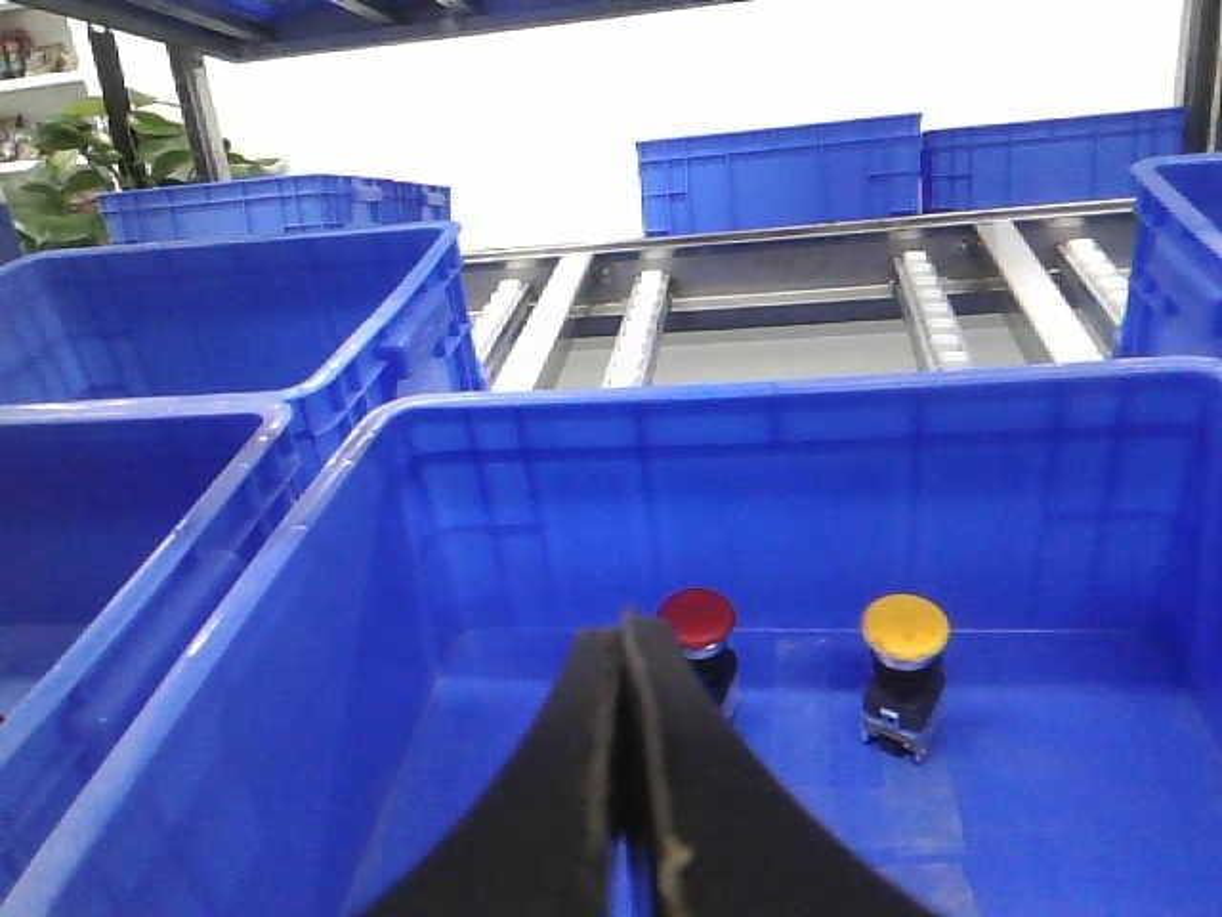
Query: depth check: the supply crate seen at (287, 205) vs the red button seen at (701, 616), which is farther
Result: Looks like the supply crate.
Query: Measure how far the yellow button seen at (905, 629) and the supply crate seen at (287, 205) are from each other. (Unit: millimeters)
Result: Approximately 1421 millimeters.
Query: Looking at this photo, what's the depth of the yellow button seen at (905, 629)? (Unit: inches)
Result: Depth: 17.2 inches.
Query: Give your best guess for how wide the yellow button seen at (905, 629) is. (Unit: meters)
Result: It's about 0.038 meters across.
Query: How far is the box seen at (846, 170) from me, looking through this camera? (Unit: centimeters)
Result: The depth is 143.7 centimeters.
